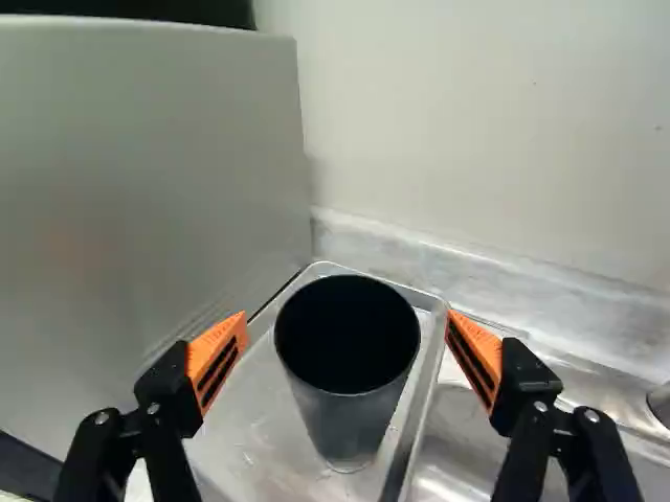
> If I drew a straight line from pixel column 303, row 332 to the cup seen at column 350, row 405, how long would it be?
0.074 m
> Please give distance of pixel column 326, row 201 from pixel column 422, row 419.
0.346 m
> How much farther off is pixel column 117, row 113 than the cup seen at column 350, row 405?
0.026 m
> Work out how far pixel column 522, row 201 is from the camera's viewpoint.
0.307 m
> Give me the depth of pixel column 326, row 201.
0.442 m
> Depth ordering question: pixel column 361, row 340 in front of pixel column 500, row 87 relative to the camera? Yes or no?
yes
